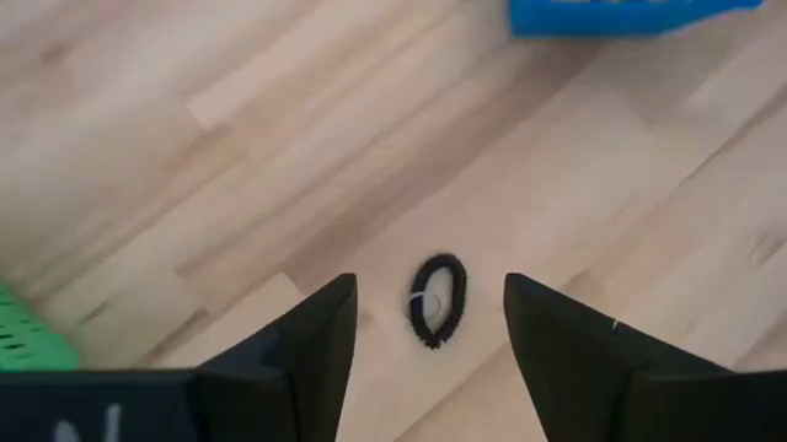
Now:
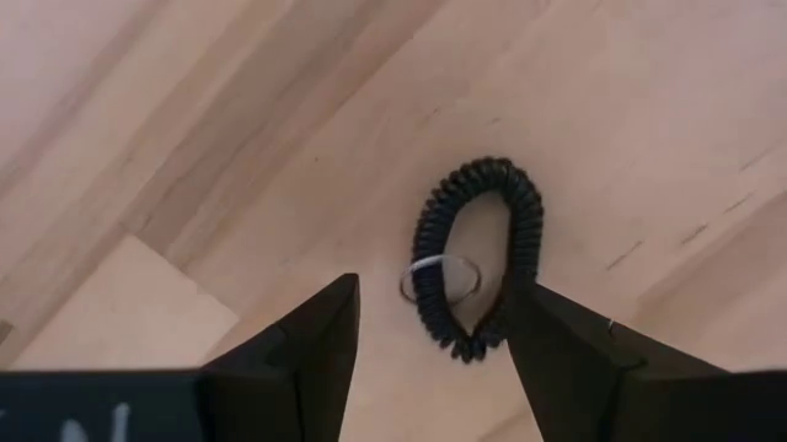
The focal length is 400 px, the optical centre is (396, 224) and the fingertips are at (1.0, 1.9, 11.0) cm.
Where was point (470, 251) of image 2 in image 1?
[435, 293]
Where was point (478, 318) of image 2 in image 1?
[438, 326]
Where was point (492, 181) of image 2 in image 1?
[445, 263]
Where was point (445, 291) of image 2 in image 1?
[423, 311]
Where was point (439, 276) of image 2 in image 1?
[421, 303]
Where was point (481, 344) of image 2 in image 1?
[438, 339]
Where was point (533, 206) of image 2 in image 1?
[462, 275]
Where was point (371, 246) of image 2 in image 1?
[389, 289]
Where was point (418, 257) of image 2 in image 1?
[413, 293]
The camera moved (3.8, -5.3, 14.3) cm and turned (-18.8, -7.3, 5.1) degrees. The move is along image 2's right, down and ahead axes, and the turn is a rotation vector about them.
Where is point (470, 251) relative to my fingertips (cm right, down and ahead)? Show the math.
Match in image 1: (435, 293)
Lens distortion: small
Without the rotation = (435, 293) rotated by (18.8, 7.3, -5.1) degrees = (488, 154)
Parallax in y = 154 − 251 = -97 px
Pixels from centre = 154 − 224 = -70 px
Depth = (focal length × move down − pixels from centre × move ahead) ÷ parallax = (400 × (-5.3) − (-70) × 14.3) ÷ (-97) = (-2120 − (-1001)) ÷ (-97) = -1119 ÷ (-97) = 11.5 cm
Right of the camera = (x − centre x) × depth ÷ focal length = (470 − 396) × 11.5 ÷ 400 = 2.1 cm
Down from the camera = (y − centre y) × depth ÷ focal length = (251 − 224) × 11.5 ÷ 400 = 0.8 cm
From the fingertips = (right, down, depth) − fingertips = (2.1, 0.8, 11.5) − (1.0, 1.9, 11.0) = (1.1, -1.1, 0.5) cm
If I closed now, would that point be between the fingertips? maybe
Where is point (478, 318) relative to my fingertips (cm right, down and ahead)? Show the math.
Match in image 1: (438, 326)
Lens distortion: small
Without the rotation = (438, 326) rotated by (18.8, 7.3, -5.1) degrees = (492, 187)
Parallax in y = 187 − 318 = -131 px
Pixels from centre = 187 − 224 = -37 px
Depth = (focal length × move down − pixels from centre × move ahead) ÷ parallax = (400 × (-5.3) − (-37) × 14.3) ÷ (-131) = (-2120 − (-529.1)) ÷ (-131) = -1590.9 ÷ (-131) = 12.1 cm
Right of the camera = (x − centre x) × depth ÷ focal length = (478 − 396) × 12.1 ÷ 400 = 2.5 cm
Down from the camera = (y − centre y) × depth ÷ focal length = (318 − 224) × 12.1 ÷ 400 = 2.8 cm
From the fingertips = (right, down, depth) − fingertips = (2.5, 2.8, 12.1) − (1.0, 1.9, 11.0) = (1.5, 0.9, 1.1) cm
If I closed now, would that point be between the fingertips? maybe
